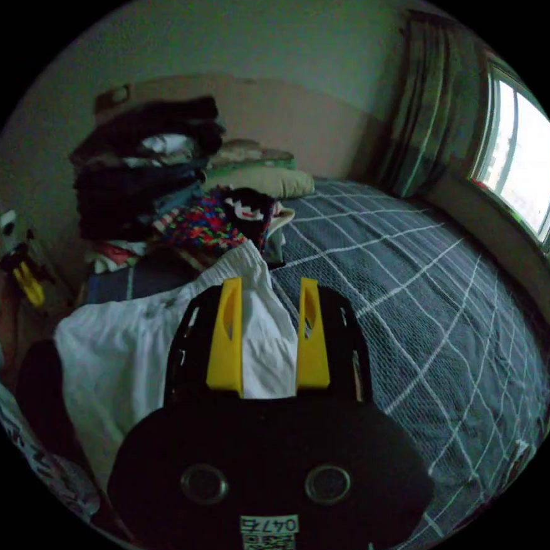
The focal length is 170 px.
* **the spot at pixel (x=318, y=233) range from camera:** 69.3 cm
* **distance camera to the spot at pixel (x=394, y=173):** 132.4 cm
* **the spot at pixel (x=154, y=305) depth:** 36.3 cm
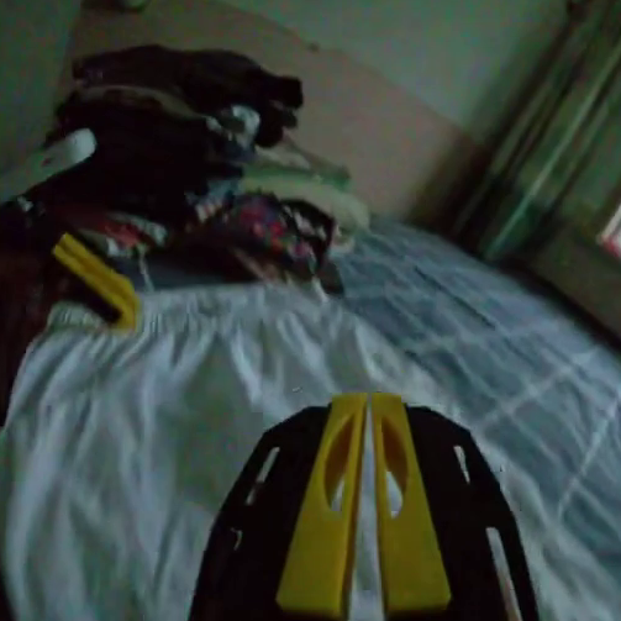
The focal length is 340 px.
* **the spot at pixel (x=254, y=359) range from camera:** 52.5 cm
* **distance camera to the spot at pixel (x=79, y=417):** 34.8 cm
* **the spot at pixel (x=231, y=258) depth:** 78.2 cm
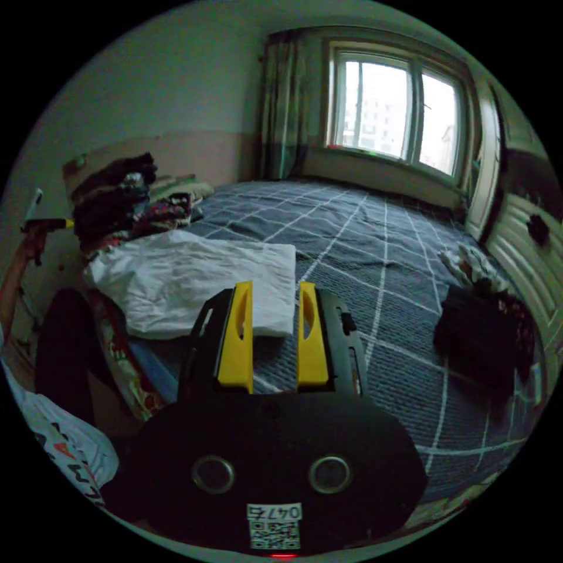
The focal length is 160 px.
* **the spot at pixel (x=315, y=165) range from camera:** 205.0 cm
* **distance camera to the spot at pixel (x=359, y=210):** 112.7 cm
* **the spot at pixel (x=419, y=268) depth:** 57.9 cm
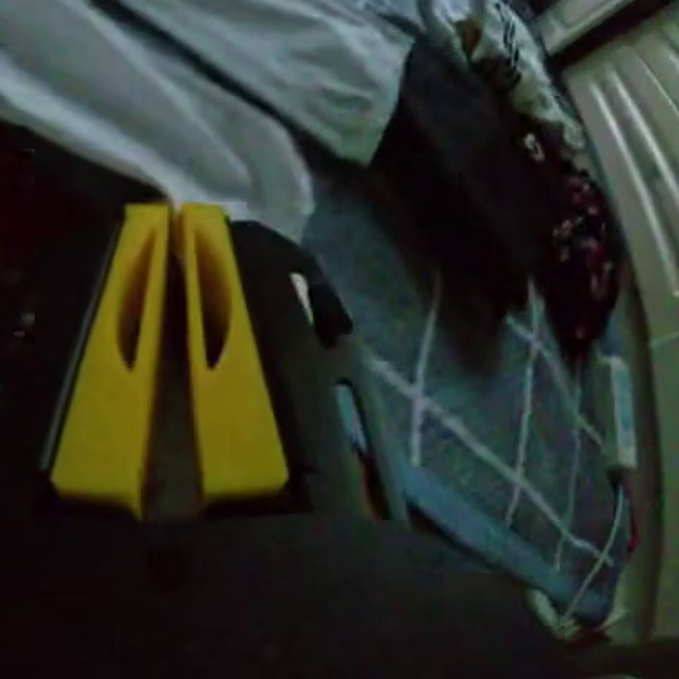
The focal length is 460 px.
* **the spot at pixel (x=499, y=207) range from camera:** 61.7 cm
* **distance camera to the spot at pixel (x=371, y=269):** 49.0 cm
* **the spot at pixel (x=409, y=15) depth:** 81.8 cm
